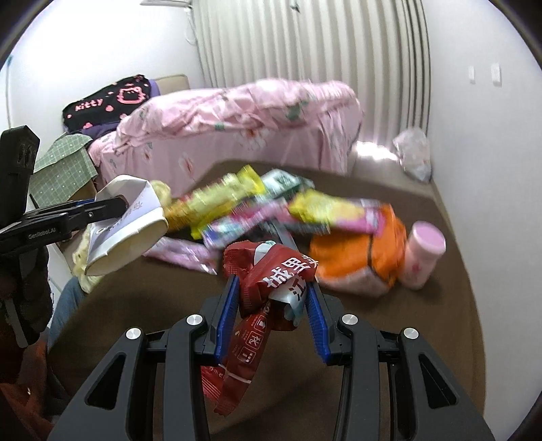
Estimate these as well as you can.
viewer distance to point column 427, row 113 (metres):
1.393
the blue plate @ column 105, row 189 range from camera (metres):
No blue plate in view
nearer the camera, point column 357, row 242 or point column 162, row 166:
point column 357, row 242
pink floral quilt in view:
Yes
